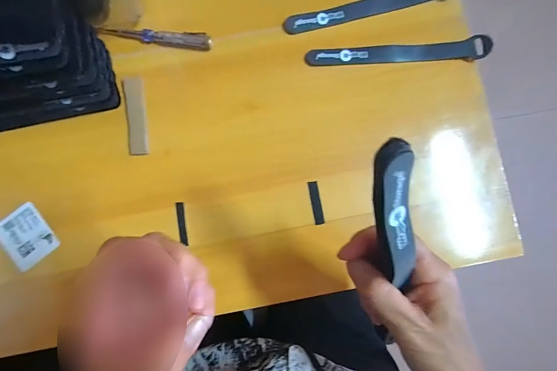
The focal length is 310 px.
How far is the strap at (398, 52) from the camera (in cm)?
34.4
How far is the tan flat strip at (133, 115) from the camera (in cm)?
33.8
